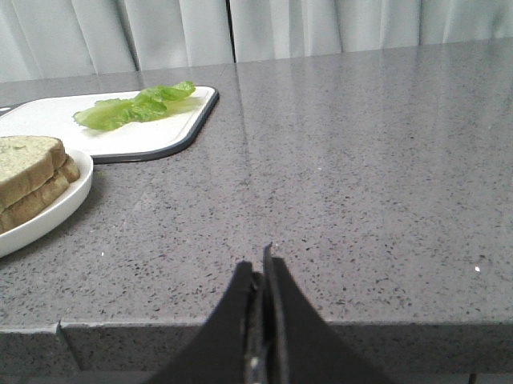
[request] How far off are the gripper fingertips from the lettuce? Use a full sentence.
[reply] Right now, the lettuce is 0.406 meters from the gripper tips.
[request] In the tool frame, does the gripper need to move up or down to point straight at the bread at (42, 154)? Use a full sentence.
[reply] For pointing at the bread at (42, 154), the required vertical shift in the gripper frame is down.
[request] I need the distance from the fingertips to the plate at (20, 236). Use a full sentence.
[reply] The gap from the gripper tips to the plate at (20, 236) is around 0.214 meters.
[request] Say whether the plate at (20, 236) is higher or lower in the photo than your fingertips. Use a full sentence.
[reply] The plate at (20, 236) is higher in the photo.
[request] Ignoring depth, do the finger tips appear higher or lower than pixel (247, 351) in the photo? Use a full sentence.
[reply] In the photo, the finger tips appear higher than pixel (247, 351).
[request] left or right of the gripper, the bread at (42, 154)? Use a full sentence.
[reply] From the hand's current position, the bread at (42, 154) is to the left.
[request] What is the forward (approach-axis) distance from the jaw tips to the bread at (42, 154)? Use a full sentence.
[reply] Along where the gripper points, the separation between its tips and the bread at (42, 154) is 0.212 meters.
